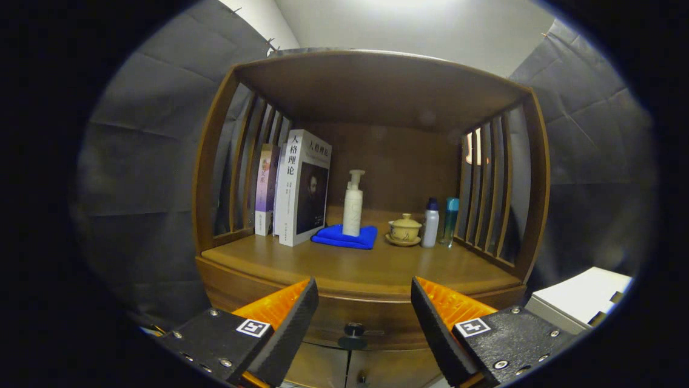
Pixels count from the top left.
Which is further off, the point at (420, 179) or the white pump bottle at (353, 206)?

The point at (420, 179) is the farther one.

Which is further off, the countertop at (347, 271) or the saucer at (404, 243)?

The saucer is the farther one.

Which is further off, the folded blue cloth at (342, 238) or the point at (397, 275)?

The folded blue cloth at (342, 238) is the farther one.

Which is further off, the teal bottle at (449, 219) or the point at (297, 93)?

The teal bottle at (449, 219) is the farther one.

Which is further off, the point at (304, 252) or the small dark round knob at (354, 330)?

The point at (304, 252) is the farther one.

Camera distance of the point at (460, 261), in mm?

Looks like 329 mm.

